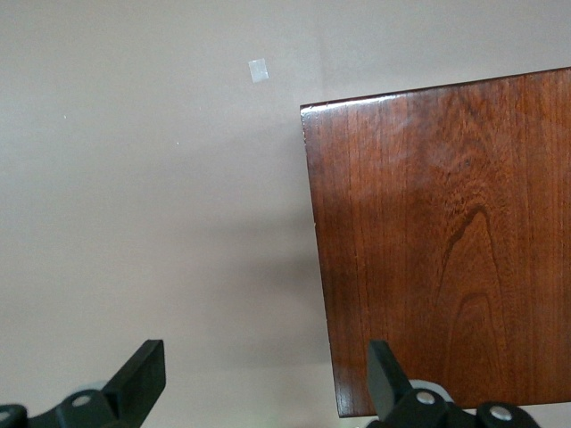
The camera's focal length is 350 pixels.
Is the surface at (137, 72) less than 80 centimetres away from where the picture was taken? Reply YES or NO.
YES.
